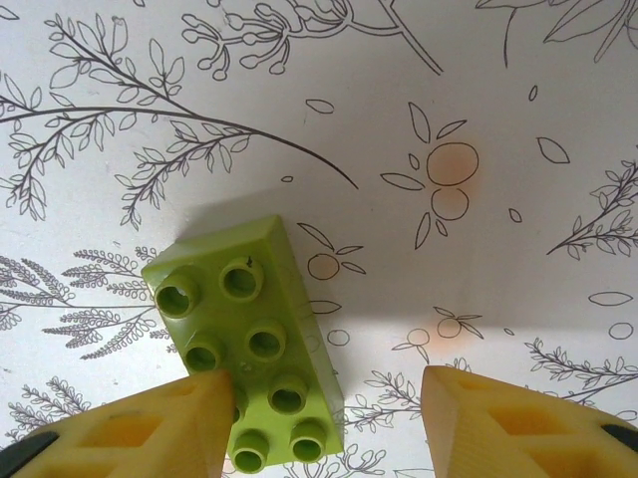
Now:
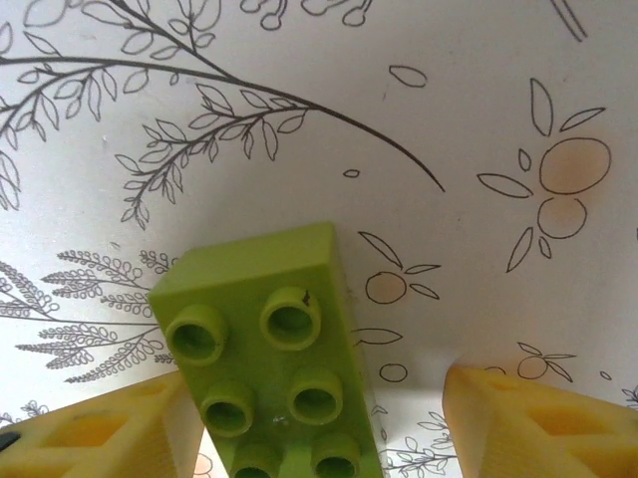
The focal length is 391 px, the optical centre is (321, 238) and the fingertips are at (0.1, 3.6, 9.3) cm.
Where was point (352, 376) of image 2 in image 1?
[292, 323]
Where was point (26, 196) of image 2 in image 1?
[50, 209]
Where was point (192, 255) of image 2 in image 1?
[173, 246]
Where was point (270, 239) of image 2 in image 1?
[230, 231]
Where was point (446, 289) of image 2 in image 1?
[370, 265]
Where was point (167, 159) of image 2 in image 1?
[152, 176]
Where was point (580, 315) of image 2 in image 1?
[479, 281]
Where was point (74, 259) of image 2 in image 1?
[86, 256]
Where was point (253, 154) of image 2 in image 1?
[214, 169]
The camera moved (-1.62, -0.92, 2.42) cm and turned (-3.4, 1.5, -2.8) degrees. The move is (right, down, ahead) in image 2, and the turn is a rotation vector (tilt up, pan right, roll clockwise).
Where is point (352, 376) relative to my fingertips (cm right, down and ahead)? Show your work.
Same point in image 1: (292, 323)
Lens distortion: small
Corrected for the turn = (292, 323) rotated by (3.4, -1.5, 2.8) degrees = (279, 297)
Disparity in y = 297 - 376 = -79 px
Pixels from centre = 297 - 238 = 59 px
Depth = (focal length * move down - pixels from centre * move ahead) / disparity = (391 * (-0.92) - 59 * 2.42) / (-79) = (-359.72 - 142.78) / (-79) = -502.5 / (-79) = 6.4 cm
Right of the camera = (x - centre x) * depth / focal length = (352 - 321) * 6.4 / 391 = 0.5 cm
Down from the camera = (y - centre y) * depth / focal length = (376 - 238) * 6.4 / 391 = 2.3 cm
Offset = (right, down, depth) - fingertips = (0.5, 2.3, 6.4) - (0.1, 3.6, 9.3) = (0.4, -1.3, -2.9) cm
Between the fingers? no
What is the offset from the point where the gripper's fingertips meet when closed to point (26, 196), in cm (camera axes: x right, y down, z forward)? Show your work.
Same point in image 1: (50, 209)
Lens distortion: small
Corrected for the turn = (50, 209) rotated by (3.4, -1.5, 2.8) degrees = (35, 171)
Disparity in y = 171 - 196 = -25 px
Pixels from centre = 171 - 238 = -67 px
Depth = (focal length * move down - pixels from centre * move ahead) / disparity = (391 * (-0.92) - (-67) * 2.42) / (-25) = (-359.72 - (-162.14)) / (-25) = -197.58 / (-25) = 7.9 cm
Right of the camera = (x - centre x) * depth / focal length = (26 - 321) * 7.9 / 391 = -6.0 cm
Down from the camera = (y - centre y) * depth / focal length = (196 - 238) * 7.9 / 391 = -0.8 cm
Offset = (right, down, depth) - fingertips = (-6.0, -0.8, 7.9) - (0.1, 3.6, 9.3) = (-6.1, -4.4, -1.4) cm
Between the fingers? no
